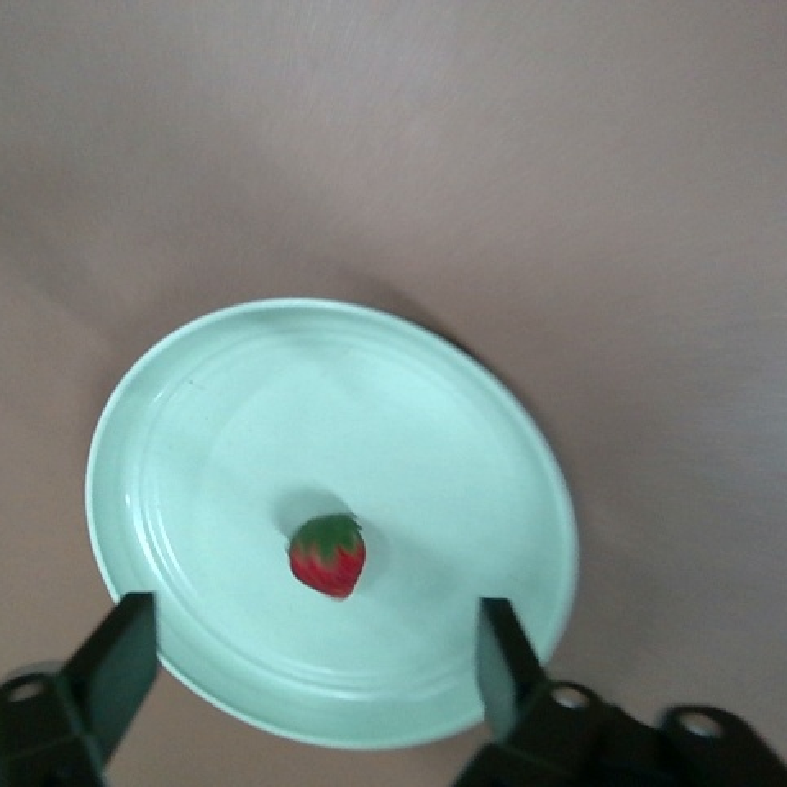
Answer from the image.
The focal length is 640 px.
Should the gripper be moved down or up in the picture so that it moves away from the plate at column 277, row 413? Answer: Down.
Which way does the plate at column 277, row 413 have to go in the picture to reach the strawberry at column 325, row 550? Up or down? Answer: Down.
Looking at this shot, is the plate at column 277, row 413 on the left side of the fingertips? Write 1 for yes and 0 for no. Answer: 1
